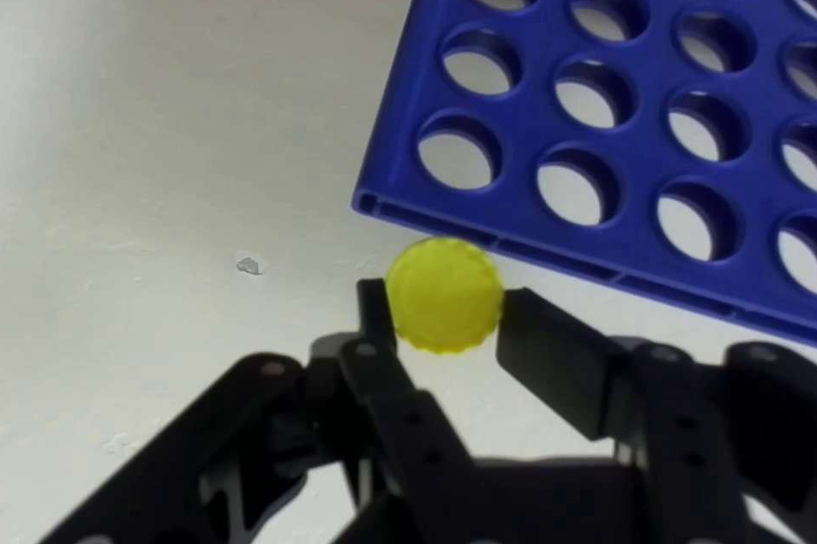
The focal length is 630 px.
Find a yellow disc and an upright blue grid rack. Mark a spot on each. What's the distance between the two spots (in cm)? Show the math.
Yellow disc: at (443, 295), depth: about 16.6 cm
Upright blue grid rack: at (388, 170), depth: about 17.3 cm
Difference in the image plane: about 3.7 cm
Depth difference = 17.3 - 16.6 = 0.7 cm
Total distance = sqrt(difference in the image plane^2 + depth difference^2) = sqrt(3.7^2 + 0.7^2) = 3.8 cm
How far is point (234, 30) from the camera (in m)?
0.401
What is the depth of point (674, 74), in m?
0.195
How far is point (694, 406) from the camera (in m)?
0.098
